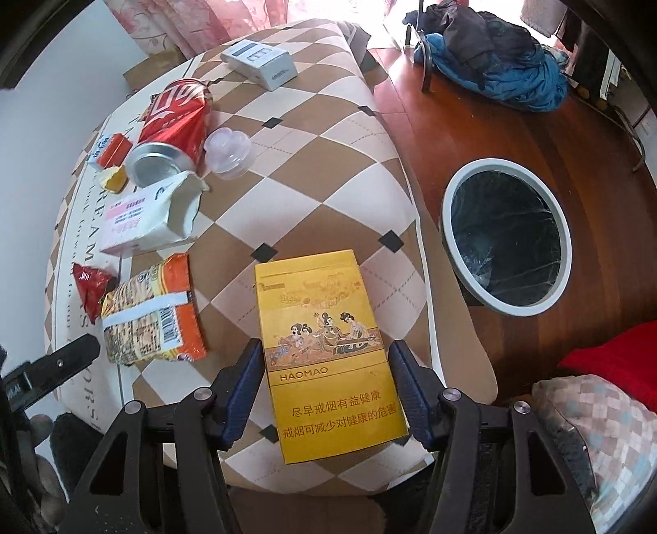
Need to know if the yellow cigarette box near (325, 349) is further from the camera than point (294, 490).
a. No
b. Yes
a
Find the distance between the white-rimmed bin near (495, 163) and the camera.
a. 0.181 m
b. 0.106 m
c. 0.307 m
c
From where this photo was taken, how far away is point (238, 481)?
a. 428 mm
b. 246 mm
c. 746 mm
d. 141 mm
d
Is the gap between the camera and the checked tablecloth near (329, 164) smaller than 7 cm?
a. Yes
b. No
b
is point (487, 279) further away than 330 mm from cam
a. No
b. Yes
b
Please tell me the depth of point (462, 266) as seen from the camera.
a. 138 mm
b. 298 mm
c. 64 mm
b
